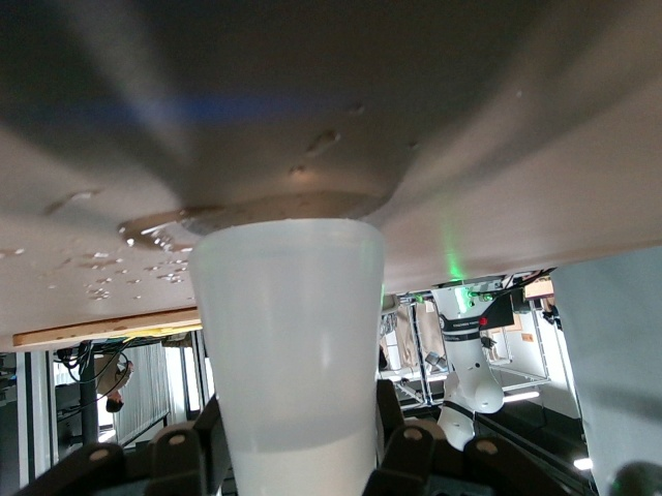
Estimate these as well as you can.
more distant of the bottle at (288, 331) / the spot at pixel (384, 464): the bottle at (288, 331)
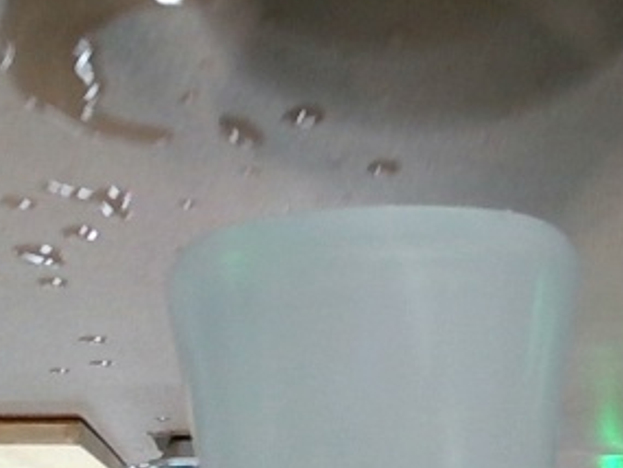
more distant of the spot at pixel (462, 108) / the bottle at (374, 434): the spot at pixel (462, 108)
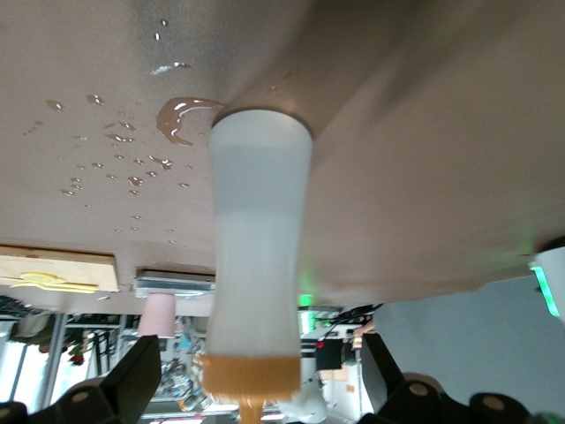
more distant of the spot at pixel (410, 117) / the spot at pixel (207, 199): the spot at pixel (207, 199)
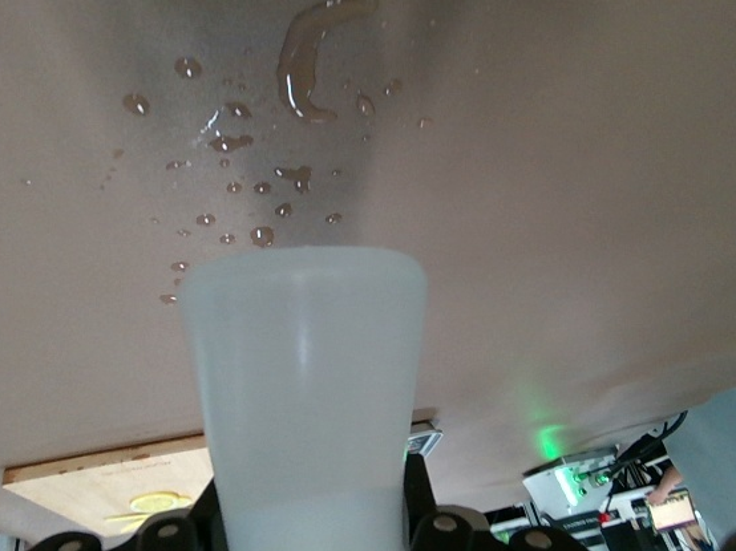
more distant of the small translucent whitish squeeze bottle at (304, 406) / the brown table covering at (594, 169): the brown table covering
